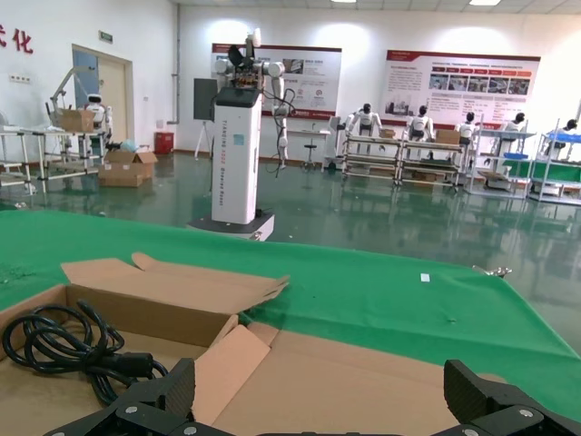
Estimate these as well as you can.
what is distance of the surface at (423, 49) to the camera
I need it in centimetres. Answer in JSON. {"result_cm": 599.8}
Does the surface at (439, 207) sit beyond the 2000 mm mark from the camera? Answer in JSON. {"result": true}
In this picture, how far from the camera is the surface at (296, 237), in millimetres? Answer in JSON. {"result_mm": 3272}
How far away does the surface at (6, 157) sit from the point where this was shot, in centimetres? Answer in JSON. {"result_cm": 452.6}
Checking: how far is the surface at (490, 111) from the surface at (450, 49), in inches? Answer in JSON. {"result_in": 48.8}
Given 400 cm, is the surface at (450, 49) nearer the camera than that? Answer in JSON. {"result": false}
